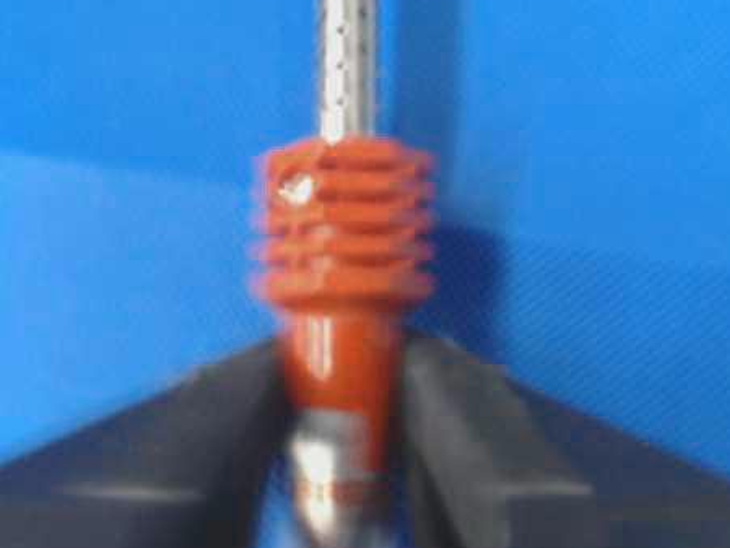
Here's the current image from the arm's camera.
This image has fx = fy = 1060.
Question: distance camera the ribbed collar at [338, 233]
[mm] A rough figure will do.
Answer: 143 millimetres

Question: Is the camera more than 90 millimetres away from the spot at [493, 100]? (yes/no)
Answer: yes

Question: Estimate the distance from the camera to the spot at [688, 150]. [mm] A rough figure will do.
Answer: 143 millimetres

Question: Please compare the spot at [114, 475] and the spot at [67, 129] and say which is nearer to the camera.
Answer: the spot at [114, 475]

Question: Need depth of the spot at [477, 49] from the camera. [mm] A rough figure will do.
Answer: 148 millimetres

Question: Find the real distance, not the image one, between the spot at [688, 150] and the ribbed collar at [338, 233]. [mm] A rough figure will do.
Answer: 48 millimetres

